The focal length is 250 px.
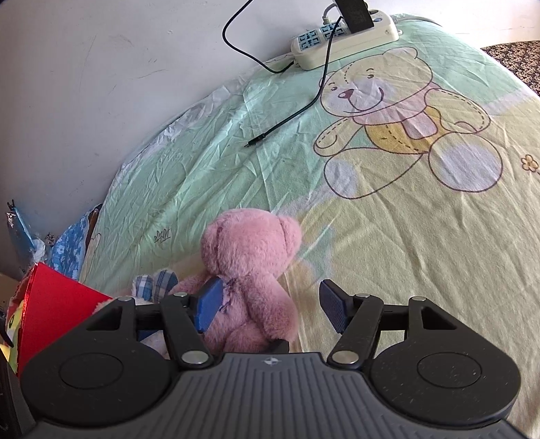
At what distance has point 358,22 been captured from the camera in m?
0.250

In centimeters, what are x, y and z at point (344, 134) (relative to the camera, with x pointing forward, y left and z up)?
(22.7, -7.1, 8.1)

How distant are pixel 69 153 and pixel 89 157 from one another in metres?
0.068

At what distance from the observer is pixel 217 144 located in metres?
0.338

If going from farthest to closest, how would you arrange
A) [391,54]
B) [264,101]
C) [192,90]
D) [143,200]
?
[192,90] > [143,200] > [264,101] > [391,54]

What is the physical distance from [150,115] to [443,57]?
1.764 ft

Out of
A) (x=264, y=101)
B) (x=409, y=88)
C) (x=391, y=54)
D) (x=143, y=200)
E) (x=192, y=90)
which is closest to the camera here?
(x=409, y=88)

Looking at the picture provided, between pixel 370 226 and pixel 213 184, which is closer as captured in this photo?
pixel 370 226

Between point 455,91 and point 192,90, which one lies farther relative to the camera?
point 192,90

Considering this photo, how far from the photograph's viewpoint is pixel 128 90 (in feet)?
1.387

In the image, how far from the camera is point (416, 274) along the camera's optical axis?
136 millimetres

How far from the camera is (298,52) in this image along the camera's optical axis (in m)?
0.314

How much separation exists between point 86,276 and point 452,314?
519mm

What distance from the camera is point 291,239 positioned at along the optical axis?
0.546 ft

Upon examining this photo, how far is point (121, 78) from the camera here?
397 millimetres

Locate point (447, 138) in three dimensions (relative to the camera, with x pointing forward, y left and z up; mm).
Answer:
(165, -144, 66)

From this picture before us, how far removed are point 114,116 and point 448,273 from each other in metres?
0.625

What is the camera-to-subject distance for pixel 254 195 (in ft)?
0.805

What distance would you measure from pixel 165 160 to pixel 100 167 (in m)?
0.321

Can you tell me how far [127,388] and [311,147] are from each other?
23.7 centimetres

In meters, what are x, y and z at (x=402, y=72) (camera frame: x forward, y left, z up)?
(0.229, -0.150, 0.167)

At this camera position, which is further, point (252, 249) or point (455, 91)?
point (455, 91)

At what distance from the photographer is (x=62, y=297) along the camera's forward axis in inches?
7.04
